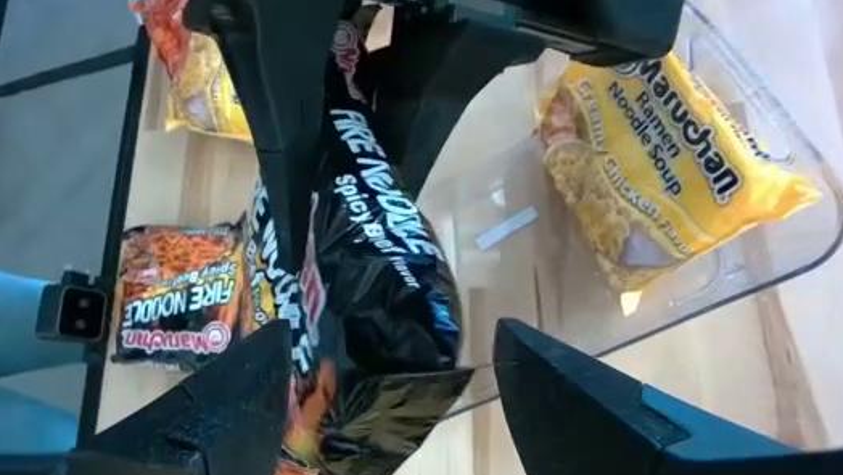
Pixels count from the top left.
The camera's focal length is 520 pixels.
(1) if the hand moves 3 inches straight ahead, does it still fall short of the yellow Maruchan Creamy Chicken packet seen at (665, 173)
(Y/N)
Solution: Y
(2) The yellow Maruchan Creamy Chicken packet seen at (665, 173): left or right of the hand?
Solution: right
